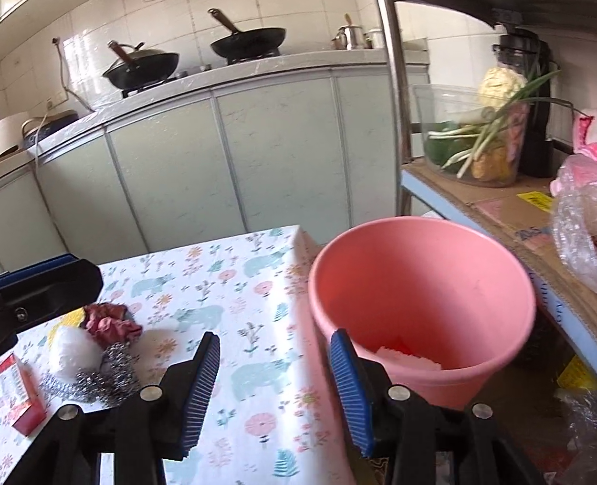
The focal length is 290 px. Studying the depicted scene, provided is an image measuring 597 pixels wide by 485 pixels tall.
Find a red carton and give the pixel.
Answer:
(23,389)

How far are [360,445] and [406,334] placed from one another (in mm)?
370

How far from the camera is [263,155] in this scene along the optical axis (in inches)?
37.75

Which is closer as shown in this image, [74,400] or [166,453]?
[166,453]

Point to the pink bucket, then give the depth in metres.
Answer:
(422, 281), 0.364 metres

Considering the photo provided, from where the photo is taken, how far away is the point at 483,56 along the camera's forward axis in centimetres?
59.7

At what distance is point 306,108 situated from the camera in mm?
905

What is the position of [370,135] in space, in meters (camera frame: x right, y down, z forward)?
(0.259, -0.381, 0.983)

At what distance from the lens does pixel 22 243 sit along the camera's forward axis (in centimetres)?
68.6

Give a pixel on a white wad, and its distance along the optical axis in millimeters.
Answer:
[73, 353], 196 millimeters

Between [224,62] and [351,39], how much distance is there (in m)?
0.631

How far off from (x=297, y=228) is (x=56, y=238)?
1079 millimetres

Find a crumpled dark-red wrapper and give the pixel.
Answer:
[111,322]

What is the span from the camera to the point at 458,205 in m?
0.382

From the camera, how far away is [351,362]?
9.4 centimetres

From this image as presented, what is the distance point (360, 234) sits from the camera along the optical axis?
33.6cm

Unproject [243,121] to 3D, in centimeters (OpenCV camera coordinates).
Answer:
(-17.4, -39.6, 89.3)

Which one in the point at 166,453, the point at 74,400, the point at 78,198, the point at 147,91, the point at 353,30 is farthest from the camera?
the point at 353,30

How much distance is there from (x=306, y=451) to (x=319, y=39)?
1616mm

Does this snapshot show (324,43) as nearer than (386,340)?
No

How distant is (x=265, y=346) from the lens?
0.261 m
